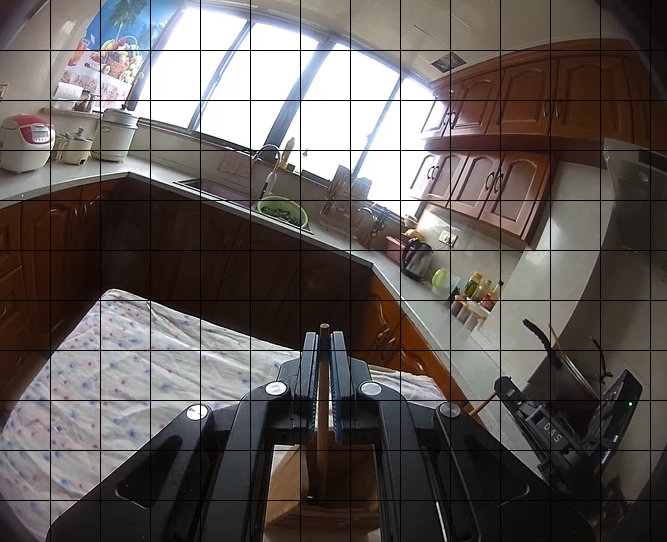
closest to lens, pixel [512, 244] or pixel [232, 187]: Pixel [512, 244]
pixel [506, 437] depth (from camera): 38.2cm
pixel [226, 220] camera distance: 117.6cm
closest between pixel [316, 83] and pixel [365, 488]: Pixel [365, 488]
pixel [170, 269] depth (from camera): 122.8cm
